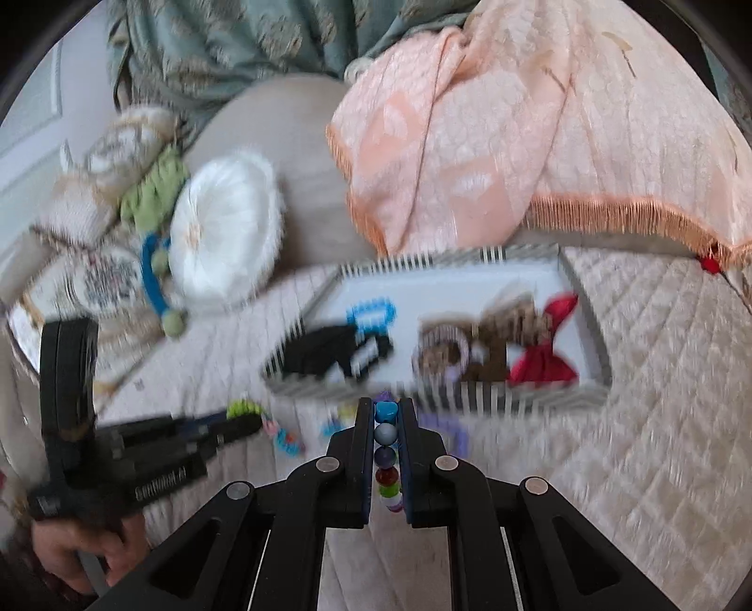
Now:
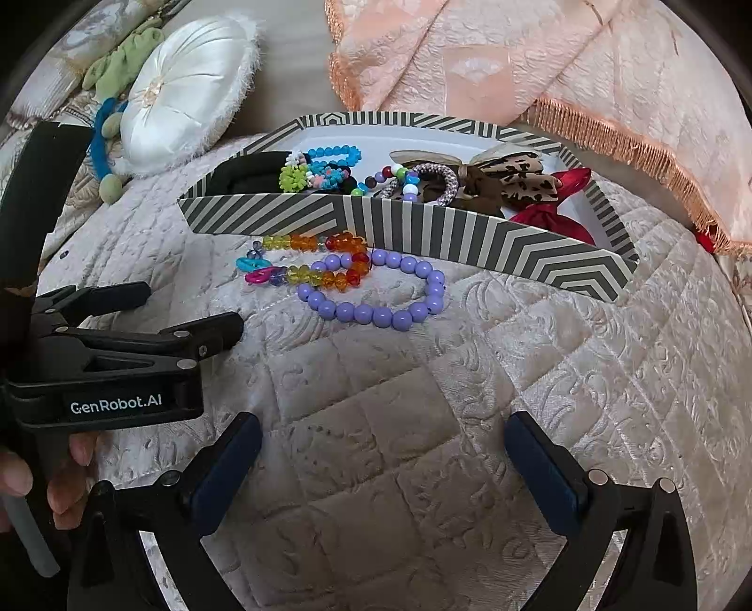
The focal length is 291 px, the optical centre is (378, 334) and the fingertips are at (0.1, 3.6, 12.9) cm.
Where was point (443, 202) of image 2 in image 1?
[460, 373]
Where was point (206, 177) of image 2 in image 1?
[276, 353]
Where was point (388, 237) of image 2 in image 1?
[426, 405]
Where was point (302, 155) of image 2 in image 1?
[349, 317]
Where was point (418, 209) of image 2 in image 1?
[442, 390]
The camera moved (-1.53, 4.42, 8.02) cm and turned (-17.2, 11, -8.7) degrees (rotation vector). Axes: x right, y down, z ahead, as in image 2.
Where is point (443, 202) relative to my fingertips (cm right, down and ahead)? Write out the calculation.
Match in image 1: (460, 373)
Lens distortion: too large to triangulate
Estimated depth ≈ 15.8 cm
Right of the camera ≈ 3.9 cm
Down from the camera ≈ -7.9 cm
From the fingertips = (right, down, depth) - fingertips = (3.9, -7.9, 15.8) - (0.1, 3.6, 12.9) = (3.8, -11.5, 2.9) cm
Would closing now pinch that exact spot? no
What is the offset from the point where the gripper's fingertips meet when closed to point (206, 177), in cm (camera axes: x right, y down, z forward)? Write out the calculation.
Match in image 1: (276, 353)
Lens distortion: too large to triangulate
Estimated depth ≈ 19.5 cm
Right of the camera ≈ -15.2 cm
Down from the camera ≈ -13.8 cm
From the fingertips = (right, down, depth) - fingertips = (-15.2, -13.8, 19.5) - (0.1, 3.6, 12.9) = (-15.3, -17.4, 6.6) cm
Would closing now pinch that exact spot? no
